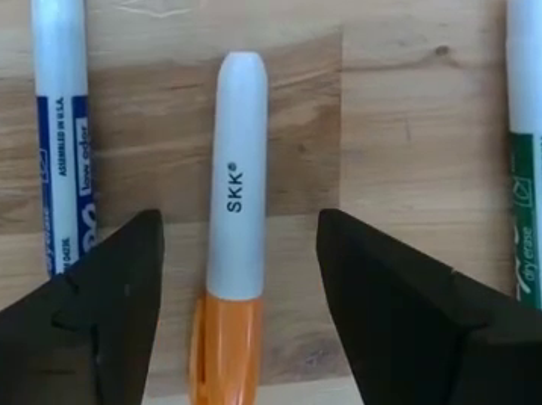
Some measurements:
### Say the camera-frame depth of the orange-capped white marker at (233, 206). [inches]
3.9

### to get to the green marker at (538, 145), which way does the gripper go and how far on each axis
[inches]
2.5 right, then 0.8 up, then 0.1 forward

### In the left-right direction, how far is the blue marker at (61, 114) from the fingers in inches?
1.4 left

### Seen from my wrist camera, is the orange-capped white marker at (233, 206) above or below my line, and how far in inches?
0.4 up

